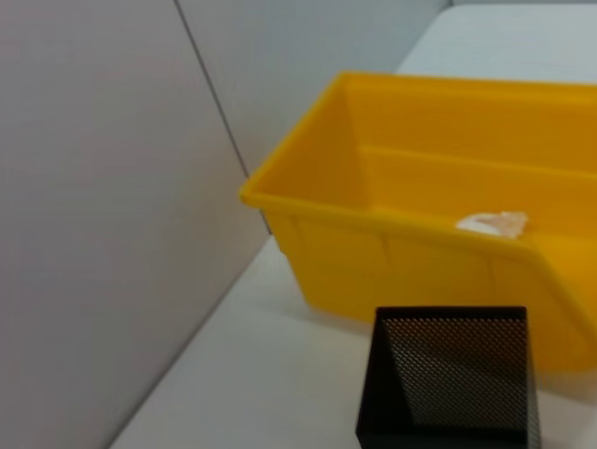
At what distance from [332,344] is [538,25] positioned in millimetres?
438

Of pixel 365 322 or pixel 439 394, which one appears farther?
pixel 365 322

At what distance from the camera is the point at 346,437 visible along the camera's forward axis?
429mm

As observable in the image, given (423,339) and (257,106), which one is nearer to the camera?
(423,339)

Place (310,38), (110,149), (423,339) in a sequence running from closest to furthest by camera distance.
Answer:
(423,339)
(110,149)
(310,38)

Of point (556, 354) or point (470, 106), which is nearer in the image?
point (556, 354)

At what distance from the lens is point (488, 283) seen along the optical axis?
379 mm

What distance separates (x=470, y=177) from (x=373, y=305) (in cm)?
12.0

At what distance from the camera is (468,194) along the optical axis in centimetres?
51.0

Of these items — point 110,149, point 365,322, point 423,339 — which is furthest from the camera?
point 365,322

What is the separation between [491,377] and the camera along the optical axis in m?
0.362

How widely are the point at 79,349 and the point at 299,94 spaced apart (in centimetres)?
27.7

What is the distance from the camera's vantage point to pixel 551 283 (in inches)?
13.90

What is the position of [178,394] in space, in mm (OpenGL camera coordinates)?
(-82, -117, -488)

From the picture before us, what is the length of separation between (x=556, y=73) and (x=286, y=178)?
1.088ft

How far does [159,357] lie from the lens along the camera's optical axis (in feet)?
1.633

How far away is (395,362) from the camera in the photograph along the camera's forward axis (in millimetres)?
372

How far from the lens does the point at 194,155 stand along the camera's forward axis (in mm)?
496

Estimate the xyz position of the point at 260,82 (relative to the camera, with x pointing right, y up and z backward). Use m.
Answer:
(-0.029, 0.110, -0.547)

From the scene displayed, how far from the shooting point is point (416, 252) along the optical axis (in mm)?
392

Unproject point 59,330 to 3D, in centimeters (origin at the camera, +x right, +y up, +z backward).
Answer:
(-14.0, -6.3, -42.1)

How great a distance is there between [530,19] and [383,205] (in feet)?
1.057

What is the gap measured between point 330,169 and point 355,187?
40mm
